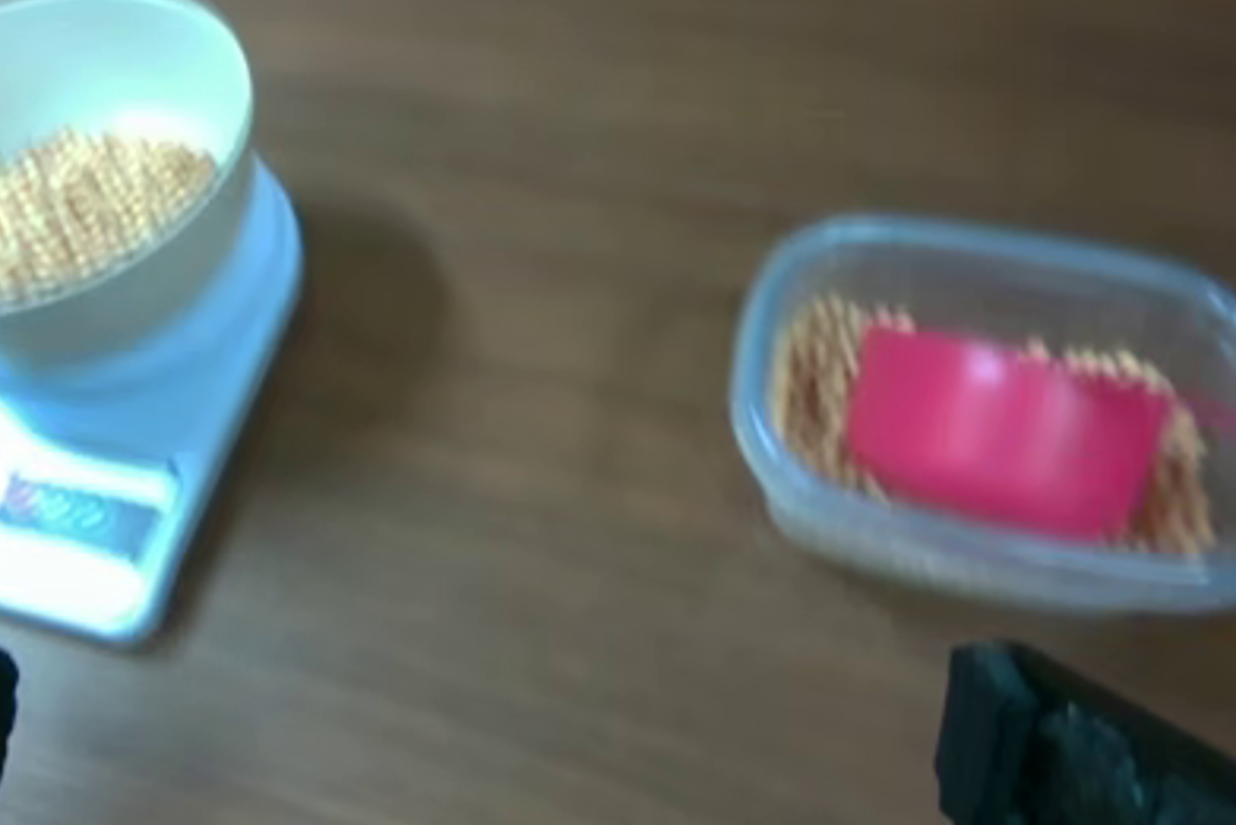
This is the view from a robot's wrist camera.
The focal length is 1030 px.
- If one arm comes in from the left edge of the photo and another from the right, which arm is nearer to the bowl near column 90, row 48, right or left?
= left
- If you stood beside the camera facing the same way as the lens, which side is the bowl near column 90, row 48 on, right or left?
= left
